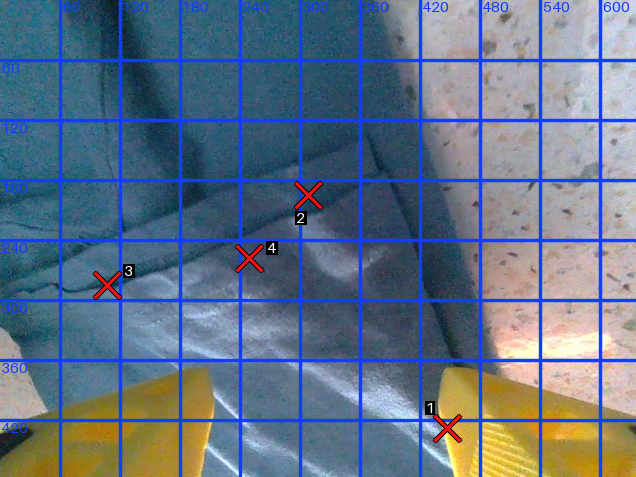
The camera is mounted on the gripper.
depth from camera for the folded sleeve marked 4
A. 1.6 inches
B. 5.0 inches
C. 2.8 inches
B. 5.0 inches
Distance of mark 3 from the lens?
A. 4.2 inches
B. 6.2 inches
B. 6.2 inches
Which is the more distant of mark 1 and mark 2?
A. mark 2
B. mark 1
A. mark 2
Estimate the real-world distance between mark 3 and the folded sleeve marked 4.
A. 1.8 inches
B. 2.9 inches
B. 2.9 inches
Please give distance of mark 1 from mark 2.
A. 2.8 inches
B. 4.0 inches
A. 2.8 inches
